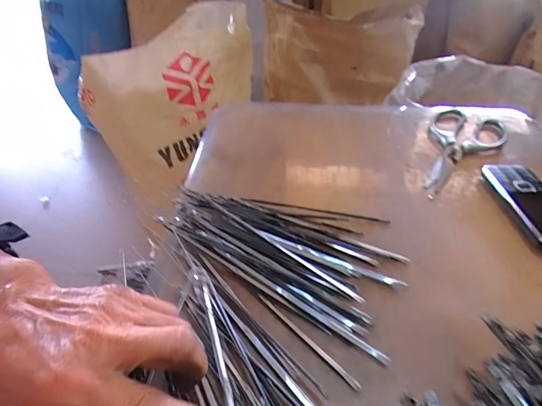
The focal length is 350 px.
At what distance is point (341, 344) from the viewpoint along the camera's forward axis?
26.2 centimetres

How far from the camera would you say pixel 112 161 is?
176.4 cm

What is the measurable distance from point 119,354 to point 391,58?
880mm

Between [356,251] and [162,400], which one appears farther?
[356,251]

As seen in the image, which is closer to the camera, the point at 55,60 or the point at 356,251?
the point at 356,251

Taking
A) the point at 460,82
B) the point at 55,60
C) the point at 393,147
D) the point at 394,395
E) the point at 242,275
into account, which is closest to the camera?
the point at 394,395

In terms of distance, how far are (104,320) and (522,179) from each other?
1.429 feet

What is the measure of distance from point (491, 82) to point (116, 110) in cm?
86.8

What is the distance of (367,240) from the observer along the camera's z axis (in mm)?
341

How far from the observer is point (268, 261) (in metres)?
0.306

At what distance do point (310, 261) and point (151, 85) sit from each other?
0.583 meters

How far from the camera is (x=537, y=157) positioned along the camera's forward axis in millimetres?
458

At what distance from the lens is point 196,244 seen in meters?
0.321

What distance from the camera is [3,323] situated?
0.195 metres

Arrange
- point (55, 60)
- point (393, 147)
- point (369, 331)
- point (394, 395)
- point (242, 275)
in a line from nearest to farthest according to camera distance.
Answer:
1. point (394, 395)
2. point (369, 331)
3. point (242, 275)
4. point (393, 147)
5. point (55, 60)

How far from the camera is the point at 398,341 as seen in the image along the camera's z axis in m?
0.266

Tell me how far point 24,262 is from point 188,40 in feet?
2.137

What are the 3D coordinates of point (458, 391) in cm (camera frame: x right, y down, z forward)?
(12.8, 12.9, 23.9)

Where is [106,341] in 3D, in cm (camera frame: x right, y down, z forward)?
(-8.7, 7.3, 18.4)

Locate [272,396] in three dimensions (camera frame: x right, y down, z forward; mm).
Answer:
(1, 128, 231)

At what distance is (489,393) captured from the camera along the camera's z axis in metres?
0.212

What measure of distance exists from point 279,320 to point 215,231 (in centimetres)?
10.5

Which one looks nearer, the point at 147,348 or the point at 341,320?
the point at 147,348
